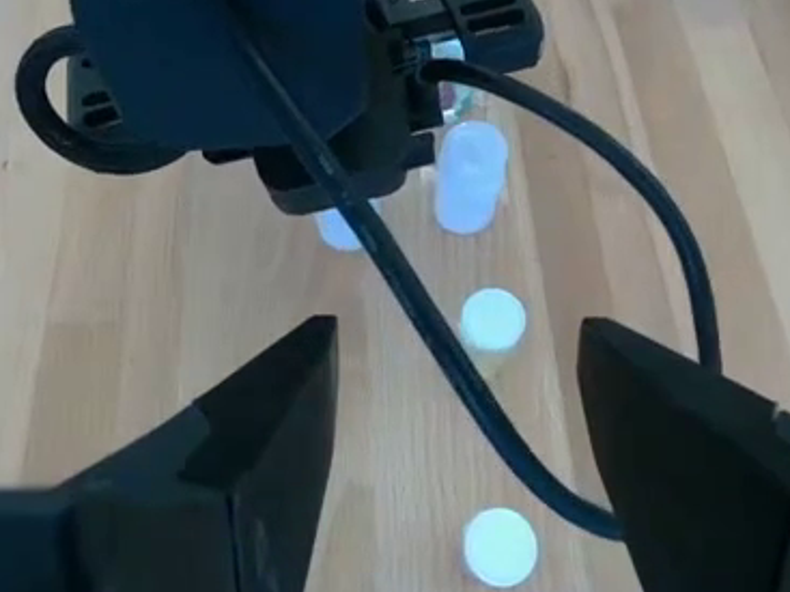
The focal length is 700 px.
the white cap at 500,537 width across	2.5 cm.
